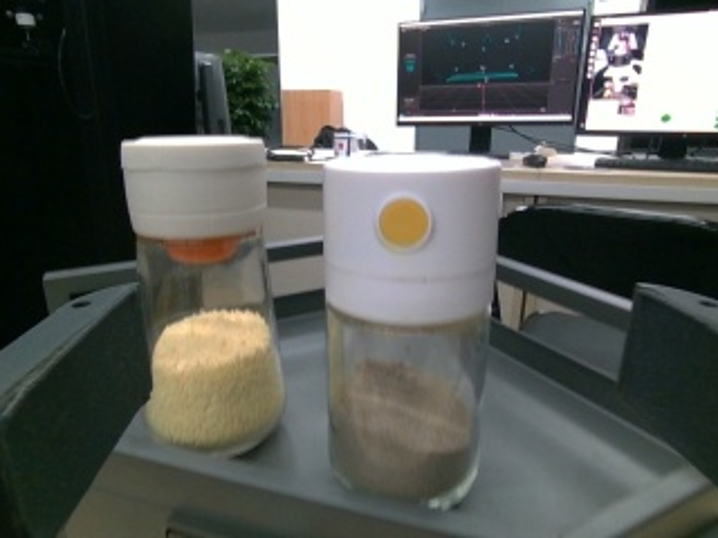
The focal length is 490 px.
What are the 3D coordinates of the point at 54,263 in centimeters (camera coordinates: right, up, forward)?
(-93.6, 1.7, 145.7)

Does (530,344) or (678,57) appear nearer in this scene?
(530,344)

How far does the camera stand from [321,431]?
24.8 cm

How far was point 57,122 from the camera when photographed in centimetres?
140.5

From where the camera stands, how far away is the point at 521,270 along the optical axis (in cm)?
31.6

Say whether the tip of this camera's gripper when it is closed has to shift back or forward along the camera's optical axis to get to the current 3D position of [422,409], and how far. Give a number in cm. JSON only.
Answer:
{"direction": "forward", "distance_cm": 6.3}

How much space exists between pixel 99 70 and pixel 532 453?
1.545 meters

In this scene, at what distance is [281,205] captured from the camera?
1763 millimetres

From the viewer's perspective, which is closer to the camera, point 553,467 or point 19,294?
point 553,467

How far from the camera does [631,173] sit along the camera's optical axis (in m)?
1.448

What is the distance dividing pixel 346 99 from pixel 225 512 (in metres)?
3.588

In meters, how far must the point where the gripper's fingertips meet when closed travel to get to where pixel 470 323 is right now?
0.068

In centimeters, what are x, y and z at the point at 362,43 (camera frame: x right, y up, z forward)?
(2.1, 155.7, 336.5)

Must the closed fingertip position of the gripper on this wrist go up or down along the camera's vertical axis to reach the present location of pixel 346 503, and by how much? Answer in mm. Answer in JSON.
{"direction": "down", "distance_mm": 71}

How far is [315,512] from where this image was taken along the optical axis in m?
0.162

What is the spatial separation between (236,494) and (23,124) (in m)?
1.540

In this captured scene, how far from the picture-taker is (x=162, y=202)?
0.609ft

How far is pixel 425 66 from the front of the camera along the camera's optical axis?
6.017 ft

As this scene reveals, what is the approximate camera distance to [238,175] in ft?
0.658

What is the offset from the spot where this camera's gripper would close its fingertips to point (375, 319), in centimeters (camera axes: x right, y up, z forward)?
(0.1, -1.0, 5.1)

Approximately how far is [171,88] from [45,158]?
429 millimetres

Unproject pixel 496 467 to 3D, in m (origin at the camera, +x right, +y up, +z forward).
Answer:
(0.065, -0.094, 0.233)

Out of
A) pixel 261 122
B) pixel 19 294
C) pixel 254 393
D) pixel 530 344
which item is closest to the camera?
pixel 254 393

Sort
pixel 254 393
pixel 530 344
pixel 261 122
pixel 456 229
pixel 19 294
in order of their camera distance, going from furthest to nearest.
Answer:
pixel 261 122
pixel 19 294
pixel 530 344
pixel 254 393
pixel 456 229

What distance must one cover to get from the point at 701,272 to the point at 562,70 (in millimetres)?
1163

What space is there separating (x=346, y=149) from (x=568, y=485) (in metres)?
1.701
